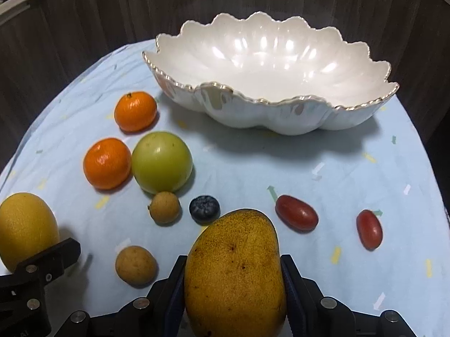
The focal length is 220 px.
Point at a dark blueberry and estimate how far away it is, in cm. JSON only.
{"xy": [205, 209], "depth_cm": 15.5}
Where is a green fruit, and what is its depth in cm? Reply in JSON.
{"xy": [161, 157], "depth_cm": 14.8}
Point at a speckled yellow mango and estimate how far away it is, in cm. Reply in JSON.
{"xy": [233, 280], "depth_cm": 8.9}
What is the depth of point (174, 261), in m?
0.15
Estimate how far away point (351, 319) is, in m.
0.06
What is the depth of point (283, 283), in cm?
9.7
